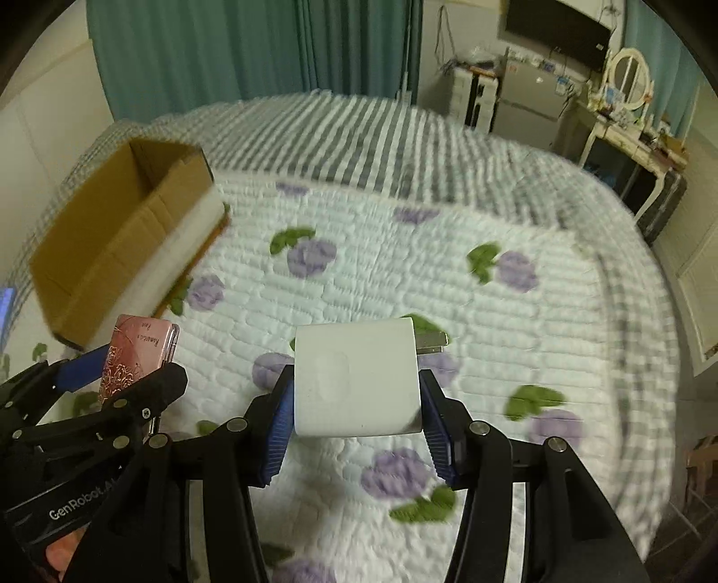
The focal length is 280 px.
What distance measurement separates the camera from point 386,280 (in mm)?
237

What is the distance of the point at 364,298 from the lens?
232 mm

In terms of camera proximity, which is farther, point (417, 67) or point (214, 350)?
point (417, 67)

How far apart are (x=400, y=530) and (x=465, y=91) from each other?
1743mm

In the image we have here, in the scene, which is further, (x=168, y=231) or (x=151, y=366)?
(x=168, y=231)

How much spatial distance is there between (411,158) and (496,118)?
4.826 feet

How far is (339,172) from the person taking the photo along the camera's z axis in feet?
0.942

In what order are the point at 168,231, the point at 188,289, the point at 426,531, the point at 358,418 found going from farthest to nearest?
the point at 188,289 > the point at 168,231 > the point at 426,531 > the point at 358,418

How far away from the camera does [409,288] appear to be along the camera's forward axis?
0.755 ft

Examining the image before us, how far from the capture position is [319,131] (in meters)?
0.332

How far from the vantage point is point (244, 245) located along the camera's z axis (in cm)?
26.4

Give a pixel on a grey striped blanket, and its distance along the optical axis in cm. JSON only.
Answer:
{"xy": [359, 135], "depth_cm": 32.4}

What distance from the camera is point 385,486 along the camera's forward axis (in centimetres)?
15.4

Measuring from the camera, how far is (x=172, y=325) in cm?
12.0

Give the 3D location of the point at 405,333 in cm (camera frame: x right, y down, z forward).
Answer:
(1.9, 1.3, 10.7)

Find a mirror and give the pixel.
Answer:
[628, 78]

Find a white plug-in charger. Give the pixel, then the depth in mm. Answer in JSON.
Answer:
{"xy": [357, 381], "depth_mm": 99}

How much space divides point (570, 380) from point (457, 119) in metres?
1.653

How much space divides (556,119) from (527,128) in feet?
0.714

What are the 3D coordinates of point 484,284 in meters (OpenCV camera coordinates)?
(0.109, -0.014, 0.222)
